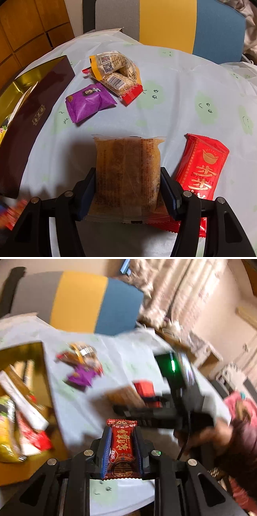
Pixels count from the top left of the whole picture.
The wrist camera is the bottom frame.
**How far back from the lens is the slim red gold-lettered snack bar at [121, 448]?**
9.3 centimetres

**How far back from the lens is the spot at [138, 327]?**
104.0 centimetres

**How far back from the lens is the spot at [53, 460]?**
5.9 centimetres

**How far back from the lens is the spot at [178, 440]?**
18.2 centimetres

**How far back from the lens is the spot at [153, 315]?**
116.7 centimetres

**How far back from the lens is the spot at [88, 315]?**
81.7 centimetres

